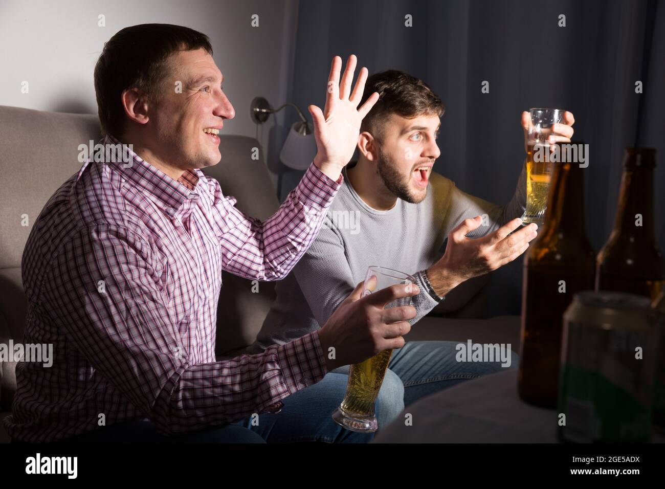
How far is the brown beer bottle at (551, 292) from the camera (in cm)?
69.5
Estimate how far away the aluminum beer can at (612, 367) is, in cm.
52.7
